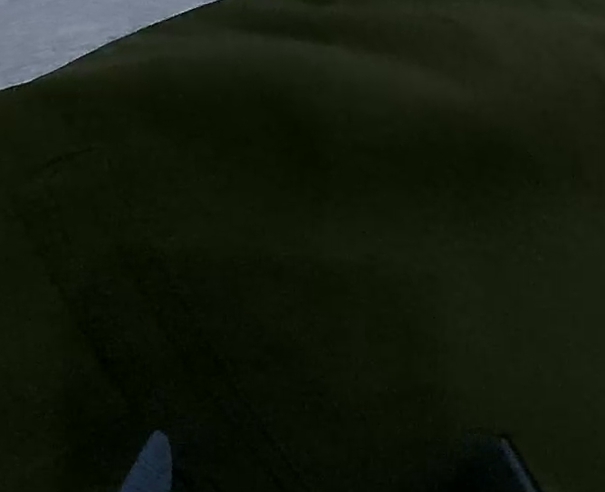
Quick one: depth of point (x=444, y=63)? A rough figure will do.
The depth is 170 millimeters.

Quick one: depth of point (x=417, y=85)? A rough figure will do.
The depth is 160 millimeters.

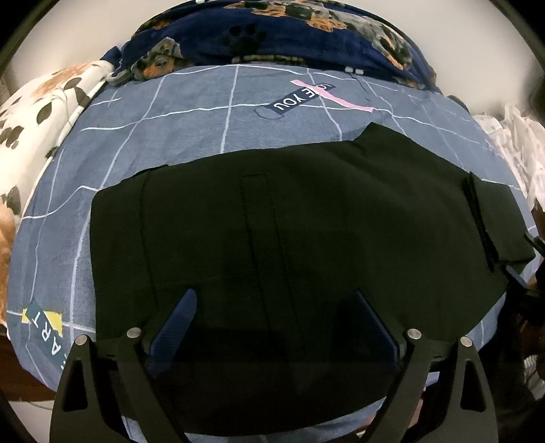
Quick one: depth of point (x=408, y=90)? A rough figure will do.
The depth is 335 millimeters.

Quick one: depth of point (x=227, y=381)? A rough figure will do.
The depth is 87 millimeters.

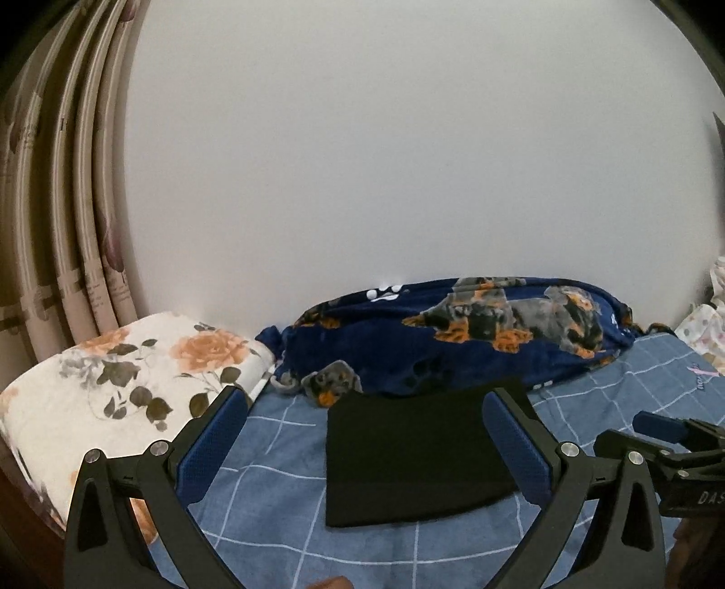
Quick one: depth of point (x=308, y=156)? A rough figure will do.
The depth is 521 millimeters.

Quick one: depth of point (x=322, y=317)? A rough figure will do.
The depth is 595 millimeters.

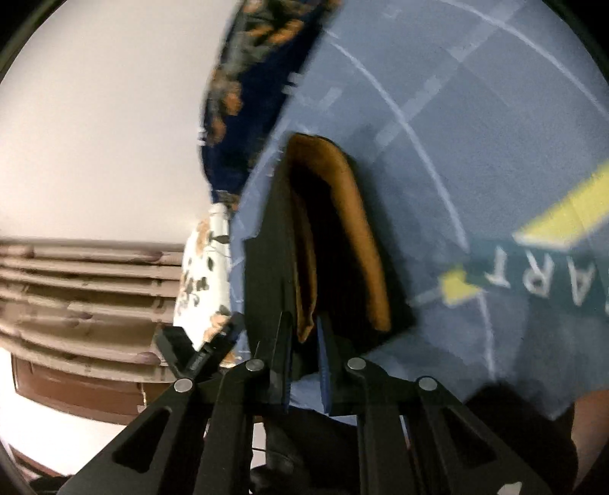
Quick one: depth of point (x=184, y=239)? A rough figure will do.
The depth is 1121 millimeters.

Quick one: depth of point (x=413, y=308)? A rough figure will do.
The depth is 139 millimeters.

